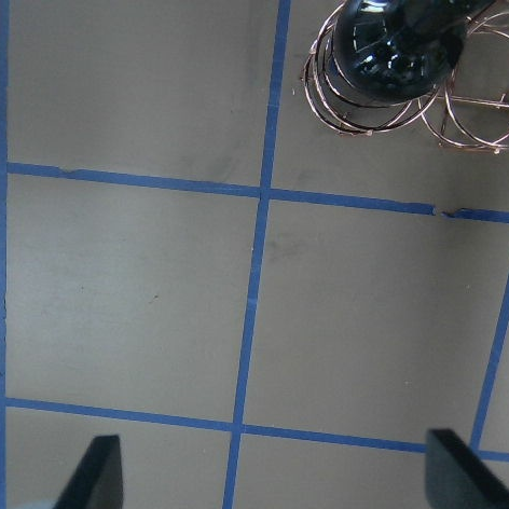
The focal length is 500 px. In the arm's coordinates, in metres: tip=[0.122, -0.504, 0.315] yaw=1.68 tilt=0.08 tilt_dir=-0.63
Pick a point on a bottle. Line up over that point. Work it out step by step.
Bottle: at (397, 47)
Spot straight below the gripper: (265, 268)
Gap right in the image ≈ 0.069 m
Gap up in the image ≈ 0.149 m
Image right, in the arm's axes = (cos(yaw), sin(yaw)) = (cos(1.68), sin(1.68)) = (-0.109, 0.994)
Image up, in the arm's axes = (-sin(yaw), cos(yaw)) = (-0.994, -0.109)
Move = gap right × image right + gap up × image up = 0.069 × (-0.109, 0.994) + 0.149 × (-0.994, -0.109) = (-0.156, 0.052) m
New position = tip + move = (0.122, -0.504) + (-0.156, 0.052) = (-0.034, -0.452) m
Distance to move = √((-0.156)² + 0.052²) = 0.164 m
Lined up before moving (within 0.02 m)? 0.164 ≥ 0.02, so no
